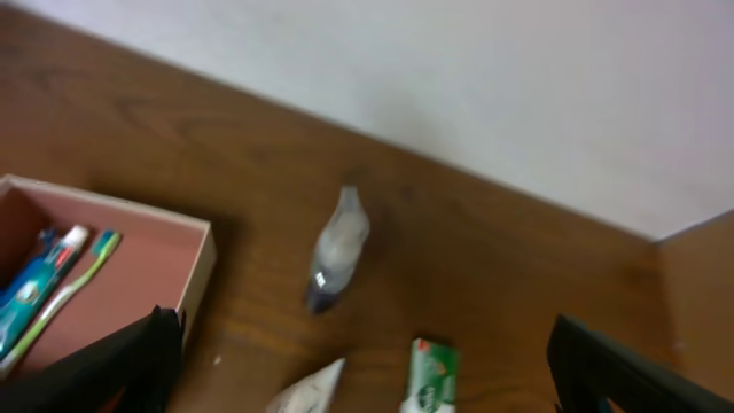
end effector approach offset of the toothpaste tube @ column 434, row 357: 24.4 centimeters
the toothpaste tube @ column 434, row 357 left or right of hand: Right
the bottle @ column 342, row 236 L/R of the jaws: Left
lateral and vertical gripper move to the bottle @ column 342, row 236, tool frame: Left 2.0 centimeters, then down 8.9 centimeters
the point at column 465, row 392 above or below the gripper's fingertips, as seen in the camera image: Below
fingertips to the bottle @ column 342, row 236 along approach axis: 21.2 centimeters
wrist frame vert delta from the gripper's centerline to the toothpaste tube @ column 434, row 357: Down 26.5 centimeters
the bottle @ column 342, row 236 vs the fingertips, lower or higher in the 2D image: Higher
